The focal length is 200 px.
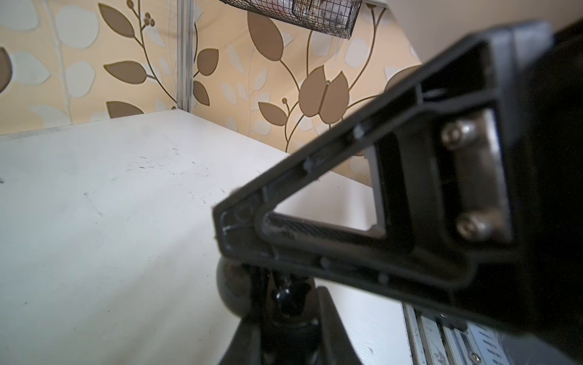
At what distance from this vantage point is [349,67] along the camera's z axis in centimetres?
56.0

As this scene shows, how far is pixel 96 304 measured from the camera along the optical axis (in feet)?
0.632

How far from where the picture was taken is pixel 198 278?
0.791 feet

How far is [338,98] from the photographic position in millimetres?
598

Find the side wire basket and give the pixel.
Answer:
(300, 11)

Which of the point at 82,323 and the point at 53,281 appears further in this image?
the point at 53,281

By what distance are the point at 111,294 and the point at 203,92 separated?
2.188 ft

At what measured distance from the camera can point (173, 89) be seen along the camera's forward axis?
685 millimetres

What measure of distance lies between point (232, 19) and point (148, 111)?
364 millimetres

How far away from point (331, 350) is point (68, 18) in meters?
0.666

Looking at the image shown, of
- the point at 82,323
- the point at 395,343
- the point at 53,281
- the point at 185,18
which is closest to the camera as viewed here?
the point at 82,323

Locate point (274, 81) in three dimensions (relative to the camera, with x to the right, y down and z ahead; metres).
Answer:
(-0.052, -0.294, 0.635)

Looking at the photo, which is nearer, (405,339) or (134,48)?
(405,339)

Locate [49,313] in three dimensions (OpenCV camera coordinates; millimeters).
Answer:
(-213, 108, 179)

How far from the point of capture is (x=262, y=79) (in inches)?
25.34

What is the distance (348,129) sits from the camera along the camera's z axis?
5.2cm

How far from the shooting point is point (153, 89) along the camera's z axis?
2.032 ft

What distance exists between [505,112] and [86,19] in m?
0.684
